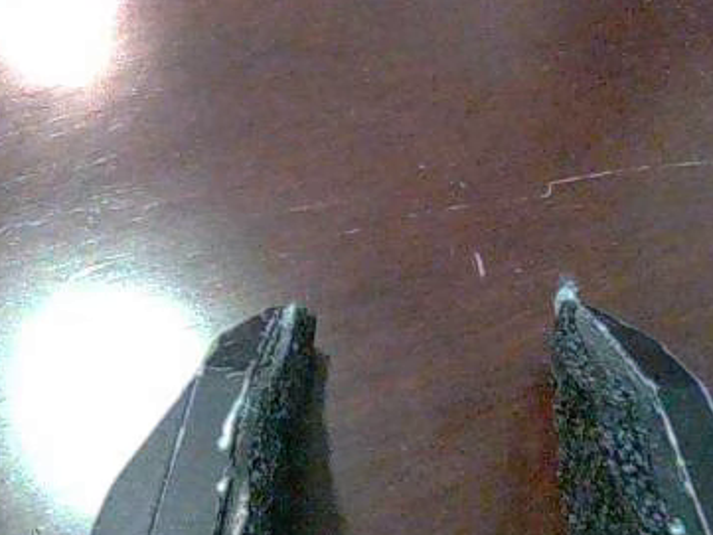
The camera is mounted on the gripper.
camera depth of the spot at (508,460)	4.2 in
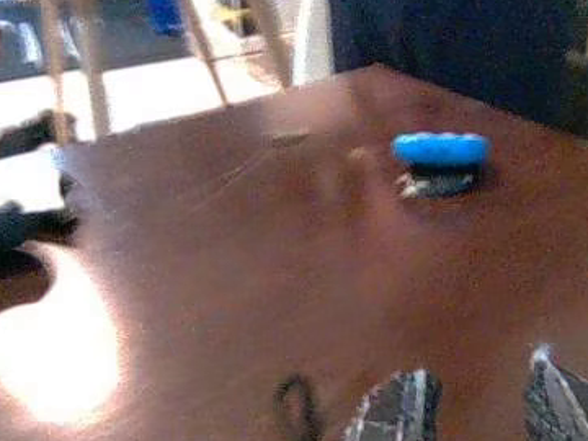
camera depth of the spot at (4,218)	18.0 in
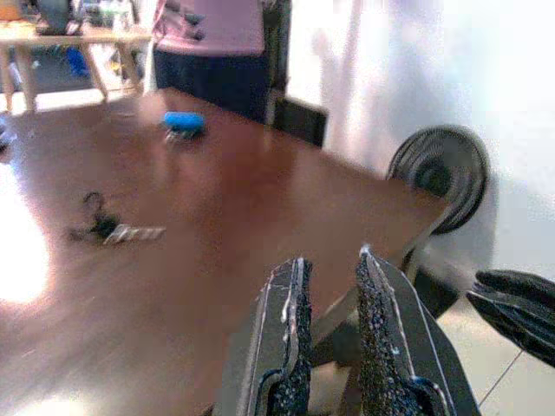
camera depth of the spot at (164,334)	11.7 in
